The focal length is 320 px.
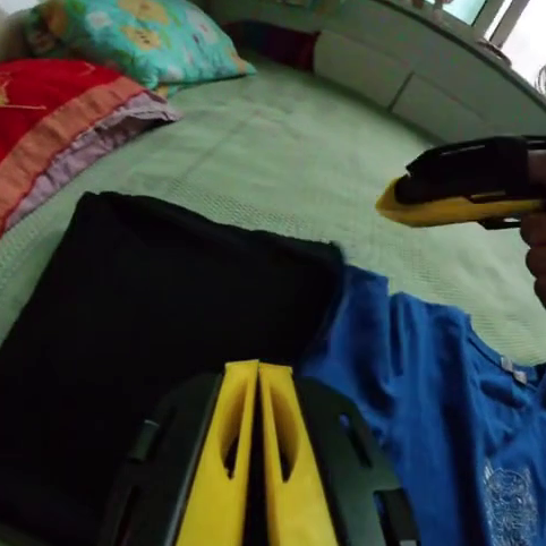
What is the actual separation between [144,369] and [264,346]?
0.308ft

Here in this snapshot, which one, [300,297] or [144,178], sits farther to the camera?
[144,178]

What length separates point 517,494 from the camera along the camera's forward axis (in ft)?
0.77

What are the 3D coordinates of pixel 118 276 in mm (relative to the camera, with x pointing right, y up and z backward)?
(-127, 3, -250)

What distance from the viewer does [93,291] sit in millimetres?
232

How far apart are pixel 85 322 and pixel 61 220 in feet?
0.57

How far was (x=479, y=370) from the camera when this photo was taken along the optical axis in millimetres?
328

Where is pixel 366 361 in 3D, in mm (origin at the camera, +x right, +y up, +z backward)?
(82, -73, -261)

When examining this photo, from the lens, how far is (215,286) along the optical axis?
0.27m

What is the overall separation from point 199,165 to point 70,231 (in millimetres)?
240

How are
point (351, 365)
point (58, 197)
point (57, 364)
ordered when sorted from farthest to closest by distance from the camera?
point (58, 197) → point (351, 365) → point (57, 364)

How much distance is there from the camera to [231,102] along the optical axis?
0.71 metres

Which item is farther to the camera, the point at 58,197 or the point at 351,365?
the point at 58,197

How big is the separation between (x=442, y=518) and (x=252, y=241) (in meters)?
0.32

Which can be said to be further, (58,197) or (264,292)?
(58,197)

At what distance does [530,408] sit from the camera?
1.081 ft

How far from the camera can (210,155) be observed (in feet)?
1.61

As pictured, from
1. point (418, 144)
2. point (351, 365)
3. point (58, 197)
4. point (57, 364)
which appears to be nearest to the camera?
point (57, 364)

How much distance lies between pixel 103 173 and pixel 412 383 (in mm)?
449

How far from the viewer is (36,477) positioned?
13.5 centimetres

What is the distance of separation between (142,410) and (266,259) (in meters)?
0.18

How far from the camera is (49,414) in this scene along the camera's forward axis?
6.39 inches

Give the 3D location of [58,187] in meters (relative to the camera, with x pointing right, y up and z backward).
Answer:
(-0.264, 0.129, -0.358)
